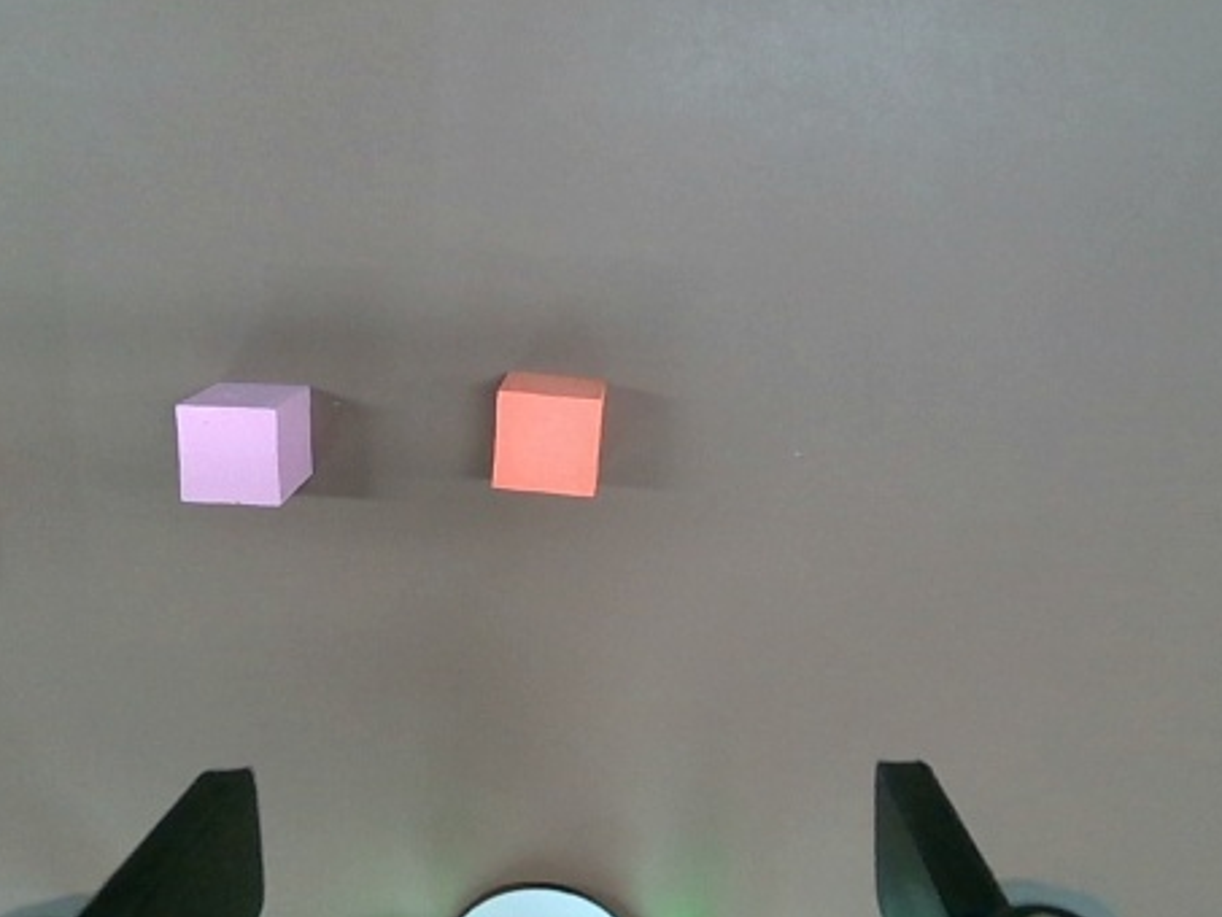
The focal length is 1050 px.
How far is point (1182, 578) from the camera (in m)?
0.694
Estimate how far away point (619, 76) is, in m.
0.622
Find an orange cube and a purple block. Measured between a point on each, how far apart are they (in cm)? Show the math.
Orange cube: at (551, 413), depth: about 61.0 cm
Purple block: at (244, 438), depth: about 60.9 cm
Offset in the image plane: about 18.0 cm
Depth offset = 61.0 - 60.9 = 0.1 cm
Straight-line distance = sqrt(offset in the image plane^2 + depth offset^2) = sqrt(18.0^2 + 0.1^2) = 18.0 cm
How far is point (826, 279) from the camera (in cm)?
65.0
